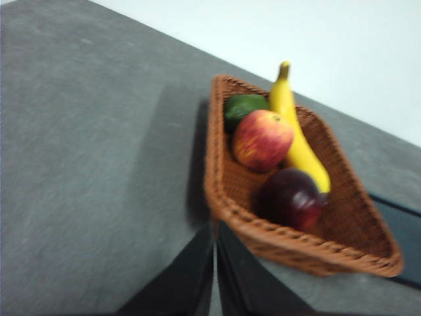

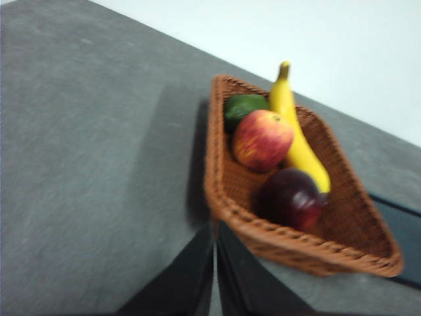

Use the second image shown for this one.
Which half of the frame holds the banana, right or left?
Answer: right
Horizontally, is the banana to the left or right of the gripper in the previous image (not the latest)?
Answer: right
